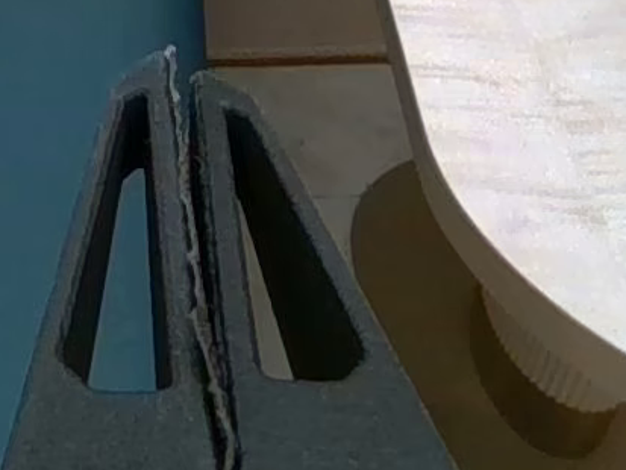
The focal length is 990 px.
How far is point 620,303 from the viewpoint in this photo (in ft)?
1.184

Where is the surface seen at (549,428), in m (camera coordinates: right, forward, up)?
(0.252, 1.202, -0.210)

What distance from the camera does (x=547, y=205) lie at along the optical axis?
391 millimetres

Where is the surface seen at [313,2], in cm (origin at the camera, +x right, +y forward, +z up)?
(-0.2, 172.2, 40.9)

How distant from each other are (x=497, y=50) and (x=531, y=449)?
812 mm

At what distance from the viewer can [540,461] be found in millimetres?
1180

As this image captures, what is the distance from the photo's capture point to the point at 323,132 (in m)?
1.656

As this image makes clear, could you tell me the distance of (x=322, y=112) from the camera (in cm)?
169.2

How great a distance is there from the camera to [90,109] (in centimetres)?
90.0

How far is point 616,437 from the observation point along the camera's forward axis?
1.201m

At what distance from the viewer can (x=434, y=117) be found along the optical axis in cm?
42.2

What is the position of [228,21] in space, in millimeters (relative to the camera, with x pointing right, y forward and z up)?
(-151, 1726, 380)

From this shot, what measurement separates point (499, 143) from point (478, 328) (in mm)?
906

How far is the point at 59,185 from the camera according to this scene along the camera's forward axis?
2.711 feet
